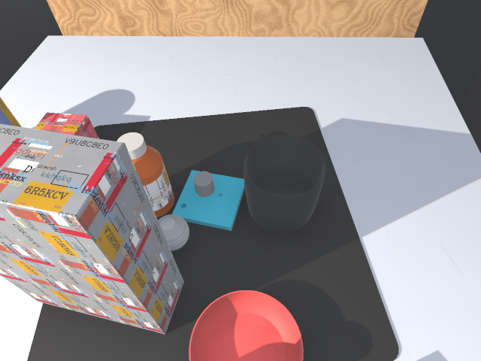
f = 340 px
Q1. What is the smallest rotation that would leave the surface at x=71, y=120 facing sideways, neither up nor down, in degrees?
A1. 90

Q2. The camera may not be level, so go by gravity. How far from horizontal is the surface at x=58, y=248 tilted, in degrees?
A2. 90

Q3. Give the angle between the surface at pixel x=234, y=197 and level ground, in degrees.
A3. 0

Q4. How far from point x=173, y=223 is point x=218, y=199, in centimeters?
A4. 8.0

